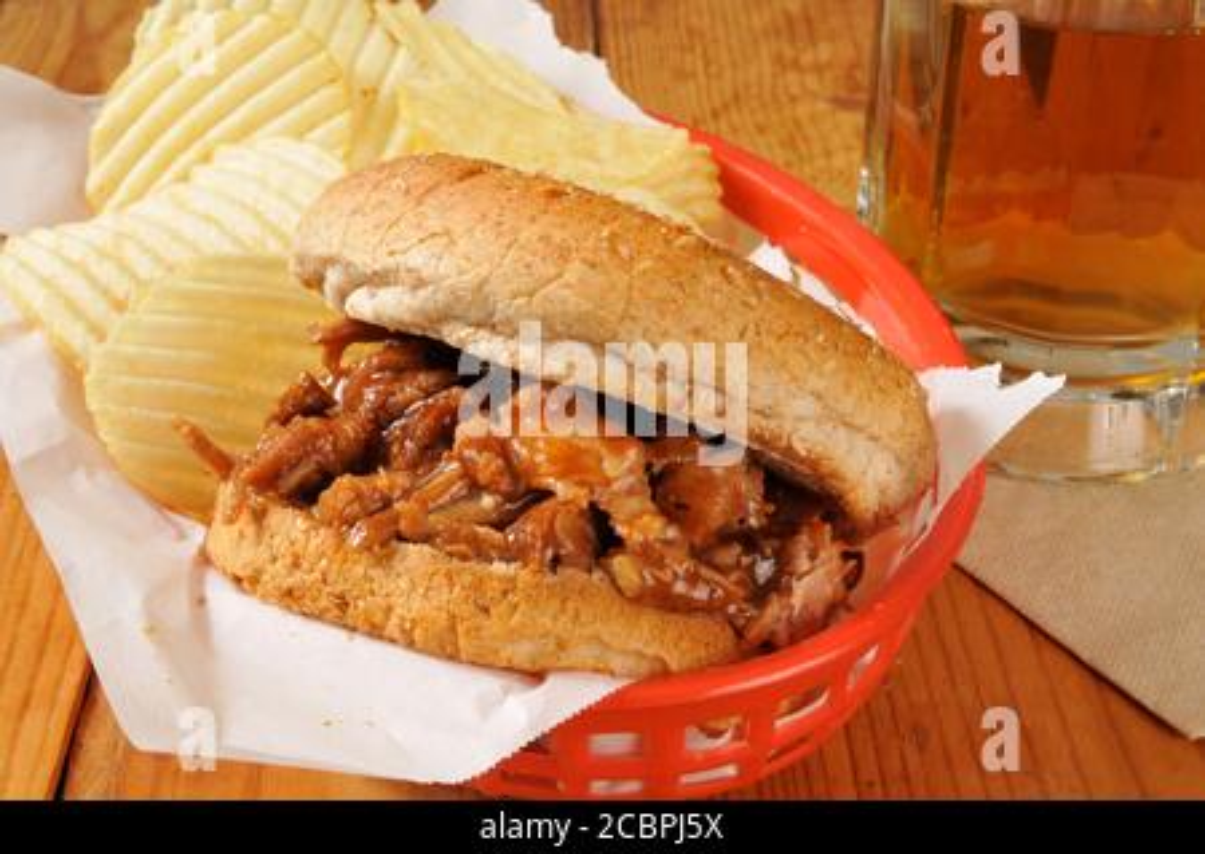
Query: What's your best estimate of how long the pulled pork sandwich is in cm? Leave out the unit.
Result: 11.6
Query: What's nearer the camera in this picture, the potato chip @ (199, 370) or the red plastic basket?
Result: red plastic basket
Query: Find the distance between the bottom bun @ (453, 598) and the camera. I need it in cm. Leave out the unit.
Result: 46.3
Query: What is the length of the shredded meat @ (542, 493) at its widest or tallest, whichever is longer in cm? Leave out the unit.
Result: 11.1
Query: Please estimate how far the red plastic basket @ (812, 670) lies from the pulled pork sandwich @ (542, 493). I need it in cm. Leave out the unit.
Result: 5.3
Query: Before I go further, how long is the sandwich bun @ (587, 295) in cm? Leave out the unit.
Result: 11.1
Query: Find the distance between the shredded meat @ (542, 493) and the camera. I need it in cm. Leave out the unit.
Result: 47.3
